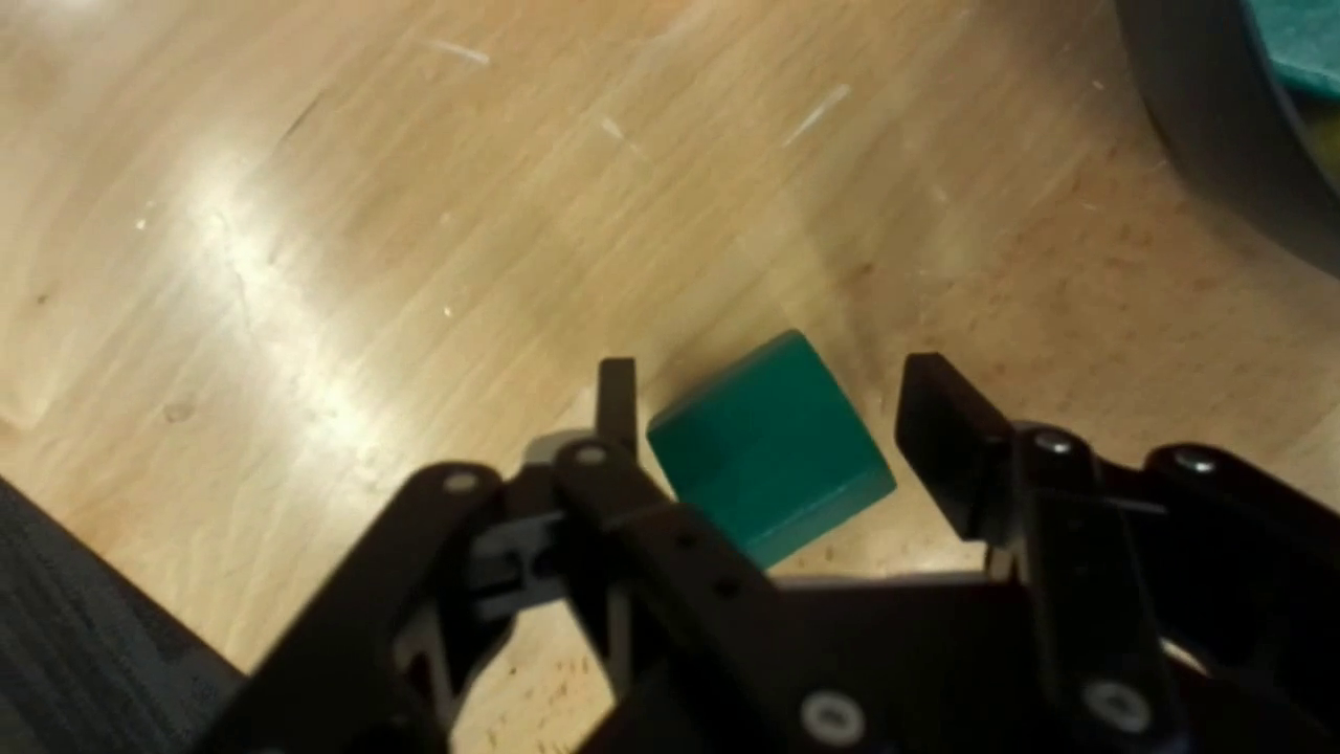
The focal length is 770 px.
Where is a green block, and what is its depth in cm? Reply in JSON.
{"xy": [769, 457], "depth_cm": 16.4}
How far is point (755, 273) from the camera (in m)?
0.190
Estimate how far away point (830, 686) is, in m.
0.069
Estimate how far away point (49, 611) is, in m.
1.030
